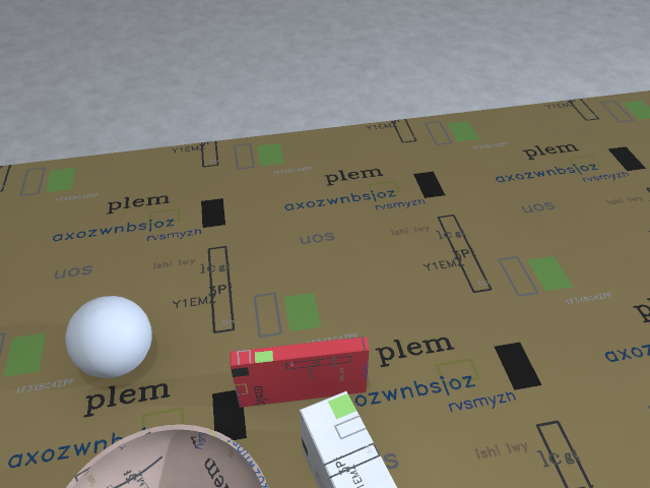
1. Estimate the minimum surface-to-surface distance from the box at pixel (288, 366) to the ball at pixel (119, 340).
~2.6 inches
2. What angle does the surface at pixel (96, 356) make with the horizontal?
~63 degrees
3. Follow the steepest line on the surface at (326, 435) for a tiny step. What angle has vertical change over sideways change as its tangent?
~0 degrees
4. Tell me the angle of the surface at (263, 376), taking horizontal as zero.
~90 degrees
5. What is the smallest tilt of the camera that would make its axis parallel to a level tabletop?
~45 degrees
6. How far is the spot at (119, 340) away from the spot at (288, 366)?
~4.5 inches
